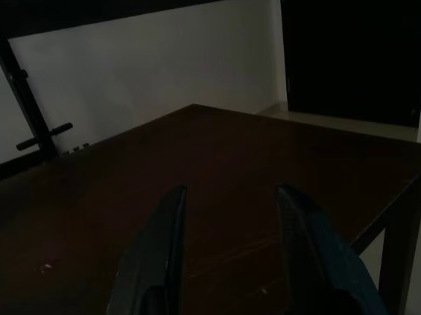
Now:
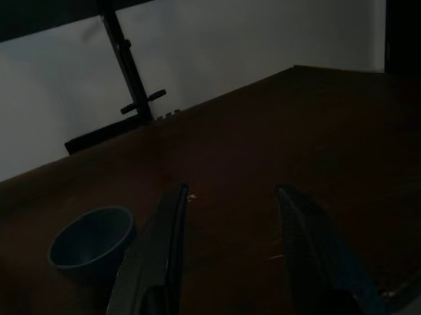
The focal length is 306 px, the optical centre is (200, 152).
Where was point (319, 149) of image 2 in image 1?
[191, 205]
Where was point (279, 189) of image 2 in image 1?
on the gripper
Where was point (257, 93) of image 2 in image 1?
[154, 134]
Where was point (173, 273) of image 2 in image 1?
on the gripper
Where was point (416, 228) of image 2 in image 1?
[255, 306]
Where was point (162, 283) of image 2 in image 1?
on the gripper
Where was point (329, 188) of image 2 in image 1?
[188, 256]
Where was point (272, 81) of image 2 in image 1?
[171, 121]
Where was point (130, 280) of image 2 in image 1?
on the gripper
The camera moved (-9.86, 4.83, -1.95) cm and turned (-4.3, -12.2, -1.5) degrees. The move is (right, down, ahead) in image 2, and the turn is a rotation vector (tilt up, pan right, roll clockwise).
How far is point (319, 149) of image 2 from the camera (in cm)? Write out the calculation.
In image 1: (191, 205)
Lens distortion: small
Without the rotation = (191, 205) rotated by (4.3, 12.2, 1.5) degrees = (255, 183)
Parallax in x = 255 - 319 = -64 px
Pixels from centre = 255 - 200 = 55 px
Depth = (focal length · move right - pixels from centre · move ahead) / parallax = (306 · (-9.86) - 55 · (-1.95)) / (-64) = (-3017.16 - (-107.25)) / (-64) = -2909.91 / (-64) = 45.5 cm
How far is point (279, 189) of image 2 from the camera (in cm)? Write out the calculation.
In image 1: it moves with the camera, so can't triangulate
Estimated depth ≈ 11.0 cm
